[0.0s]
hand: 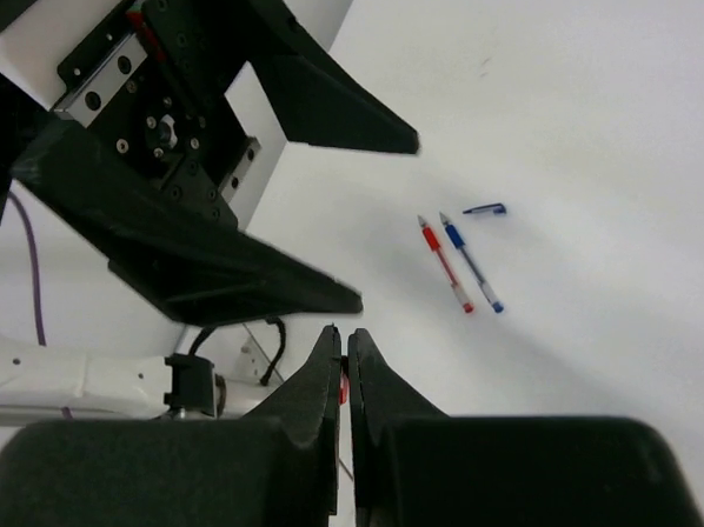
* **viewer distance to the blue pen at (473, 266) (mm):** 467
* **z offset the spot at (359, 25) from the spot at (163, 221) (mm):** 584
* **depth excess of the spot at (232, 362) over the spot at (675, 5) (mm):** 354
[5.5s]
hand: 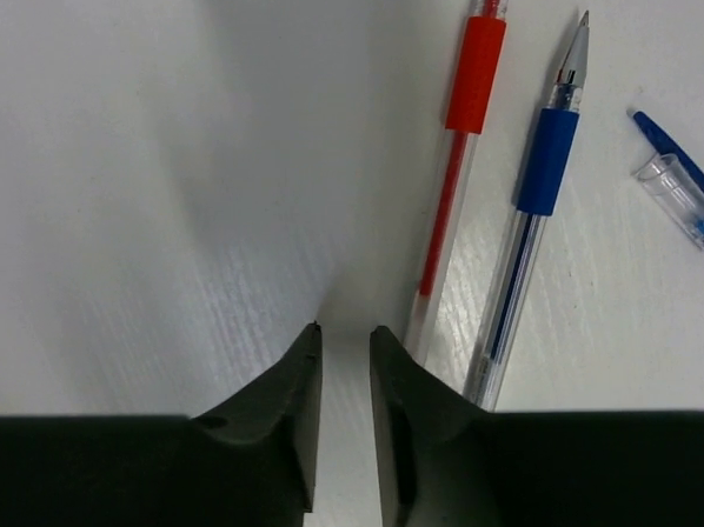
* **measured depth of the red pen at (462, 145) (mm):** 134
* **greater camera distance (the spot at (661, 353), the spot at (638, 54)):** spot at (661, 353)
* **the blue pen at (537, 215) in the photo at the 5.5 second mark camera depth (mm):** 137
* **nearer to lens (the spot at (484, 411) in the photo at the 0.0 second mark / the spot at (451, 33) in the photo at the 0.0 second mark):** spot at (484, 411) in the photo at the 0.0 second mark
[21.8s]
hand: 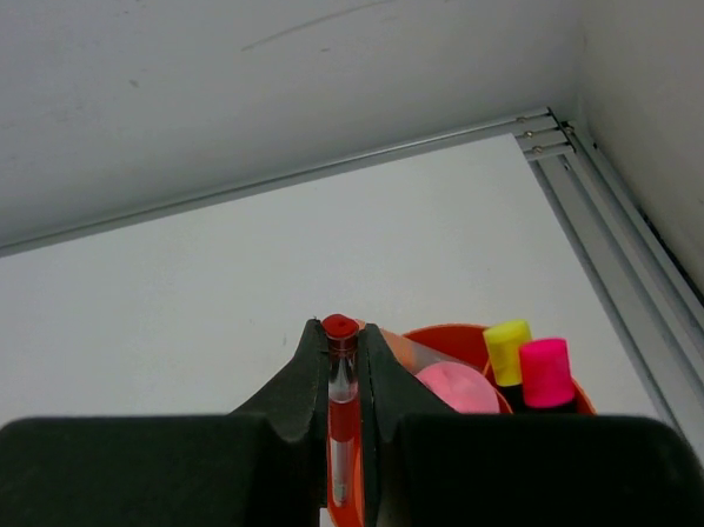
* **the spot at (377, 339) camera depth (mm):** 128
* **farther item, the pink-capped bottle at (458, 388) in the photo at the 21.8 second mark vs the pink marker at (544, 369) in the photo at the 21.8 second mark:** pink marker
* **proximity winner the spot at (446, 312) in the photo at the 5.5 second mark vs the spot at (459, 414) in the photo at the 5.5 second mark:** spot at (459, 414) in the photo at the 5.5 second mark
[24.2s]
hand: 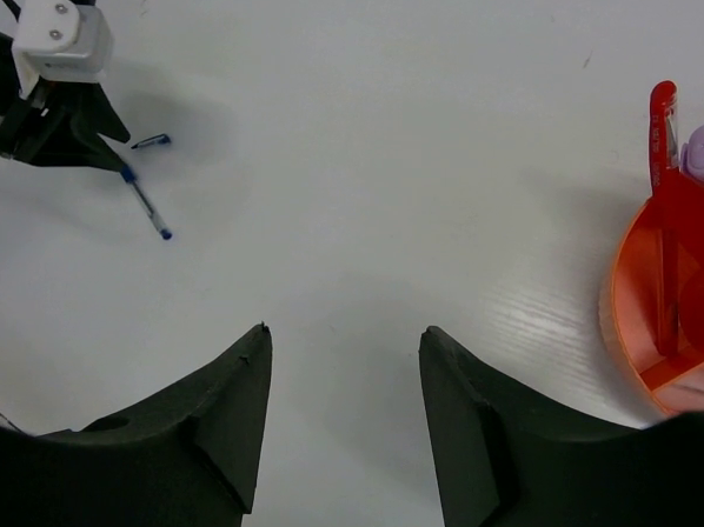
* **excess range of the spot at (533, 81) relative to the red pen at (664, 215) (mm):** 124
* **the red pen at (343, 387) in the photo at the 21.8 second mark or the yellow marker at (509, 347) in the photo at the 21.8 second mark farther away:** yellow marker
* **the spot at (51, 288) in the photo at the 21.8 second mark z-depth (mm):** 547
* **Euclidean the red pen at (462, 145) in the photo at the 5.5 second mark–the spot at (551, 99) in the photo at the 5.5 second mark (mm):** 27
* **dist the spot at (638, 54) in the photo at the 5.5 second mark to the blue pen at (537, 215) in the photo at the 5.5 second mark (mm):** 51
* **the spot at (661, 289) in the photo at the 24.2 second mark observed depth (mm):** 236
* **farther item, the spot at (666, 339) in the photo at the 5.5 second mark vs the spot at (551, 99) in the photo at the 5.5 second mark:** spot at (666, 339) in the photo at the 5.5 second mark
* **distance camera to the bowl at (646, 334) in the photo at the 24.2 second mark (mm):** 270
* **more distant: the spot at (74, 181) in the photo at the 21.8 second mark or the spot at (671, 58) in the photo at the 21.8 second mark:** spot at (74, 181) in the photo at the 21.8 second mark
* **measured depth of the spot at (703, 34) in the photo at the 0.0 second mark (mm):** 366
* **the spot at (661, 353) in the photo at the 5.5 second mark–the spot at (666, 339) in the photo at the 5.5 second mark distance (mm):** 5
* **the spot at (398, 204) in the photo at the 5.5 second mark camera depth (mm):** 140
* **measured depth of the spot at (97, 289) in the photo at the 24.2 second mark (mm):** 468
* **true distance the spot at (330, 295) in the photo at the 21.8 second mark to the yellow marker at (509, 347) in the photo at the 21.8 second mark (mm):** 220
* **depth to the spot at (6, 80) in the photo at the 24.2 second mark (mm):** 324
